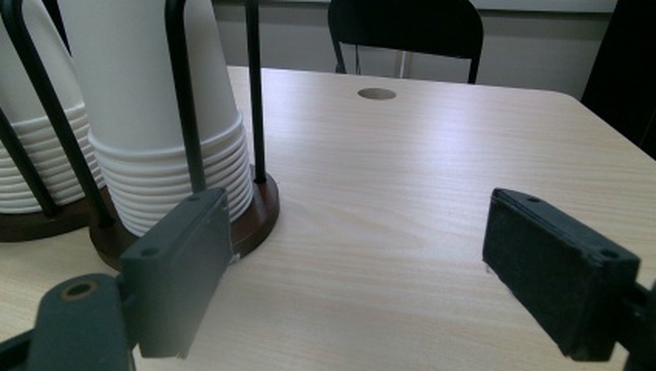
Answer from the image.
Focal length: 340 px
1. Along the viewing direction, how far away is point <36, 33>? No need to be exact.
0.17m
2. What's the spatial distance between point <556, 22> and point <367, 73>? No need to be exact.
0.75m
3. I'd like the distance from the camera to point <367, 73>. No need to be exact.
1.54m
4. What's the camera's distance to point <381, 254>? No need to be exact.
0.19m
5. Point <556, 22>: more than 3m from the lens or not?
No
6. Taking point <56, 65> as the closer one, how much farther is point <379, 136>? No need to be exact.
0.13m
